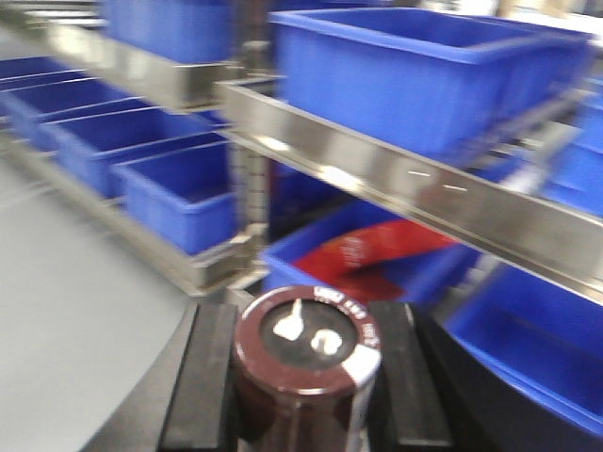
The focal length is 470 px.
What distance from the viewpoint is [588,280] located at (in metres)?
0.578

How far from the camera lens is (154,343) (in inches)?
58.01

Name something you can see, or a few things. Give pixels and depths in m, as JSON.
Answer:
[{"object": "low blue bin", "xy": [284, 255], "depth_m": 1.097}, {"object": "shelf", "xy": [396, 184], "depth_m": 0.707}, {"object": "capacitor", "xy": [306, 344], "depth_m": 0.096}, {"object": "red bag", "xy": [367, 259], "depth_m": 1.238}]

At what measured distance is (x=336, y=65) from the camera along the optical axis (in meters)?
0.747

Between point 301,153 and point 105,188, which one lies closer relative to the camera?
point 301,153

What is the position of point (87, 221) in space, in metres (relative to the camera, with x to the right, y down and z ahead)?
(-0.860, 0.045, 1.888)

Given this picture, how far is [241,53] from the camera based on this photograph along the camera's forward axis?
36.85 inches

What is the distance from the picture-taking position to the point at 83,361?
1.409 m

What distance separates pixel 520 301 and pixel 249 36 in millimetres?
927

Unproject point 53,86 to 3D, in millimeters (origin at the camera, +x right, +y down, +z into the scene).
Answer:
(-971, -489, 1844)

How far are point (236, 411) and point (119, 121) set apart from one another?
1.752 metres

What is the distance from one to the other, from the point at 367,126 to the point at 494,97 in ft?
0.620

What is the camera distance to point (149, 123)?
1.765m

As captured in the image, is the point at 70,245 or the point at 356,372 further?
the point at 70,245

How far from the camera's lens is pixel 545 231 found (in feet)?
1.927

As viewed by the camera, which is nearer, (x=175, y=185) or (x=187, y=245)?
(x=187, y=245)

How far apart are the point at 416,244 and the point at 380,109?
1.849 ft

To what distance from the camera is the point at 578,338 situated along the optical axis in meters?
1.133
